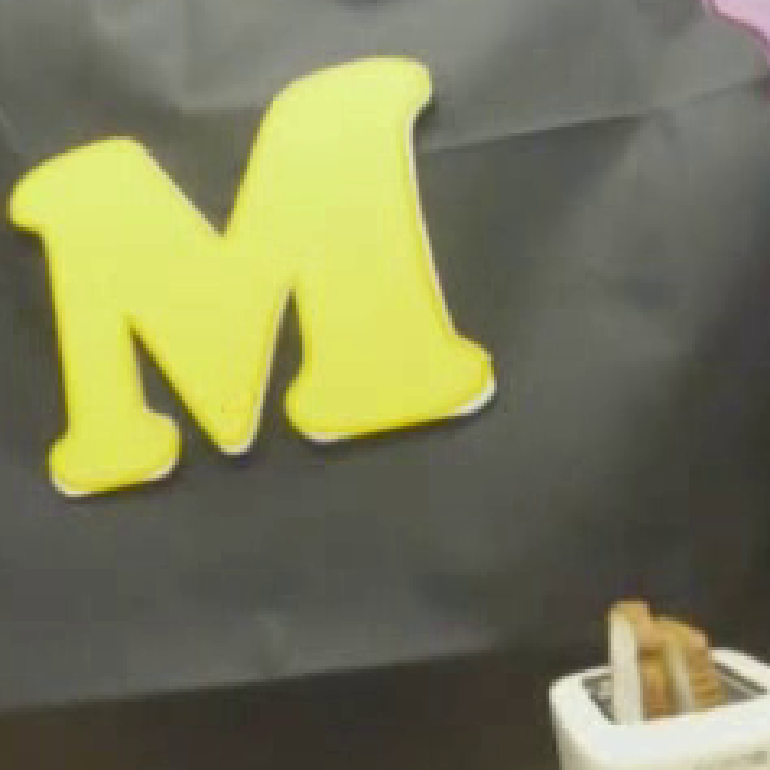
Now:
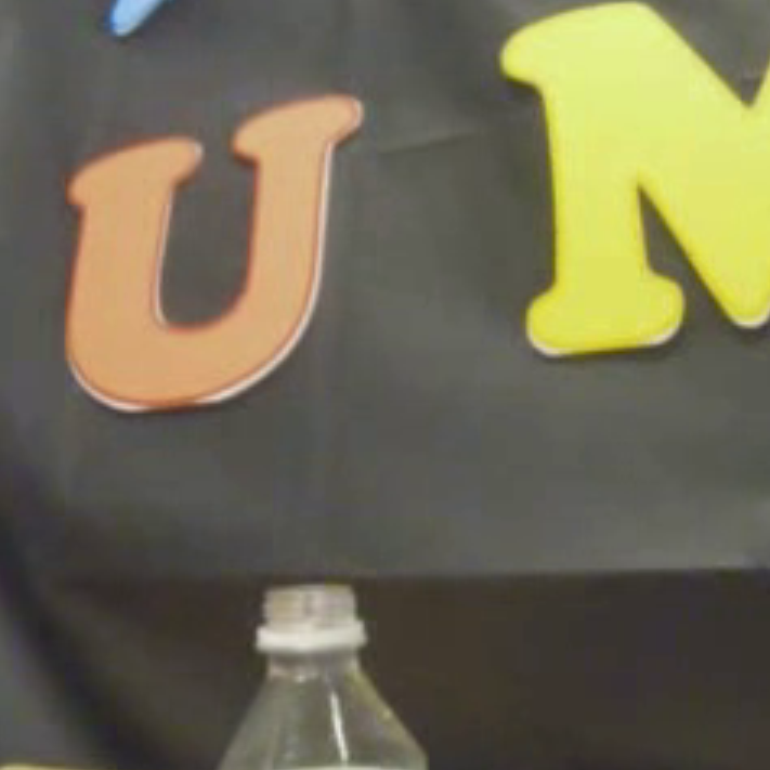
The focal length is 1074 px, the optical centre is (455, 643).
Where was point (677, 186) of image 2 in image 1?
[162, 323]
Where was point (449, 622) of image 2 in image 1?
[30, 744]
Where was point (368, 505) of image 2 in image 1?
out of view
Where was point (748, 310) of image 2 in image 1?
[233, 437]
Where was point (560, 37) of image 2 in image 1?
[57, 181]
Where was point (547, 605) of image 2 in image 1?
[98, 725]
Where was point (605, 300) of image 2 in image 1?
[112, 440]
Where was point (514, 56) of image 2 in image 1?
[19, 205]
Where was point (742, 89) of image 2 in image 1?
[216, 217]
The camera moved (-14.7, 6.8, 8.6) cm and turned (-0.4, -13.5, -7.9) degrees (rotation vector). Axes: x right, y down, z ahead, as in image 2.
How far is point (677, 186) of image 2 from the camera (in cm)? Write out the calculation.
In image 1: (162, 323)
Lens distortion: too large to triangulate
Depth ≈ 65.2 cm
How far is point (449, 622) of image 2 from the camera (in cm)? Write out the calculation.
In image 1: (30, 744)
Lens distortion: too large to triangulate
Depth ≈ 74.7 cm
